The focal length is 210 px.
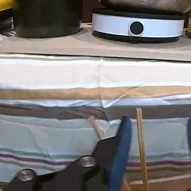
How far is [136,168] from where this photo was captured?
17.15 inches

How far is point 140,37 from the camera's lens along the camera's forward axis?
0.456 m

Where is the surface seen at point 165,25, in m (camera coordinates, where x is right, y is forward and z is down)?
(0.157, 0.437, -0.161)

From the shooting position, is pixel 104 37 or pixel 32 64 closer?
pixel 32 64

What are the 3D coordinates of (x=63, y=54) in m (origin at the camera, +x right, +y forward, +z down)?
(-0.071, 0.444, -0.086)

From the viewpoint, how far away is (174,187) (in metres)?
0.251

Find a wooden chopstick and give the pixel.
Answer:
(141, 156)

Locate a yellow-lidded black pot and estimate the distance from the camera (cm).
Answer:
[48,8], 50.0 cm

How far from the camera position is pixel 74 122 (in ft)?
1.332

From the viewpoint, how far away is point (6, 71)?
1.365ft

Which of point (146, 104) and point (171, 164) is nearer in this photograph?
point (146, 104)

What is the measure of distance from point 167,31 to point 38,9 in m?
0.332

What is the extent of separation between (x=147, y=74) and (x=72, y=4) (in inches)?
12.01

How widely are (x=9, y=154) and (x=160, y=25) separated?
1.575 ft

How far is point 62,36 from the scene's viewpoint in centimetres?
55.1

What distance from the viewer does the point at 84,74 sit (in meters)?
0.399

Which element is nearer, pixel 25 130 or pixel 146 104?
pixel 146 104

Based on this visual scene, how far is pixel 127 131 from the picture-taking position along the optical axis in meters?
0.109

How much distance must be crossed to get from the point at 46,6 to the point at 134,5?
232 millimetres

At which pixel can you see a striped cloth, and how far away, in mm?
(125, 89), 373 mm
